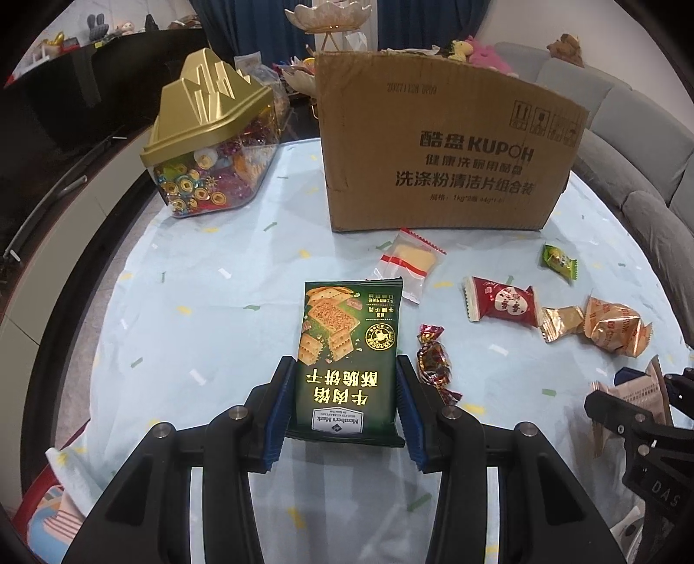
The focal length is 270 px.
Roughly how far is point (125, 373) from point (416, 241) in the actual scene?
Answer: Around 26.6 centimeters, point to point.
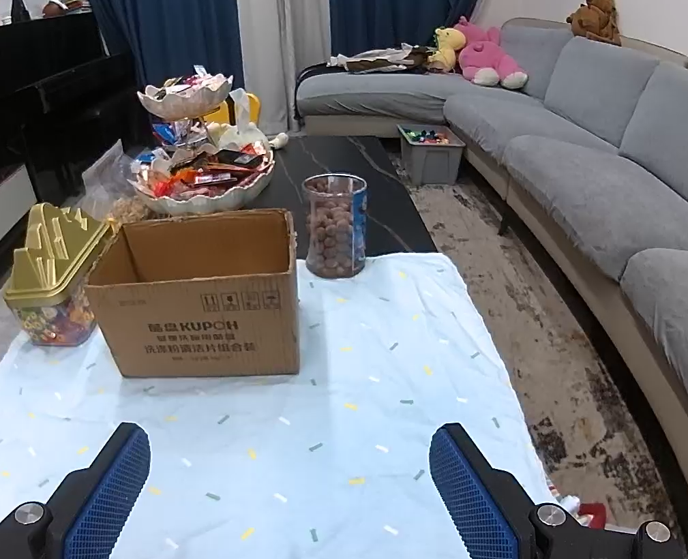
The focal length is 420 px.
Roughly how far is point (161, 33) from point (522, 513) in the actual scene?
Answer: Around 296.6 centimeters, point to point.
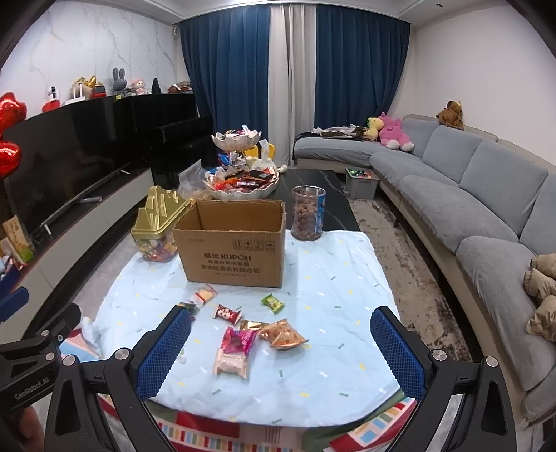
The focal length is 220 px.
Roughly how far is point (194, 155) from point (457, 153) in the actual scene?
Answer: Around 251.1 centimeters, point to point.
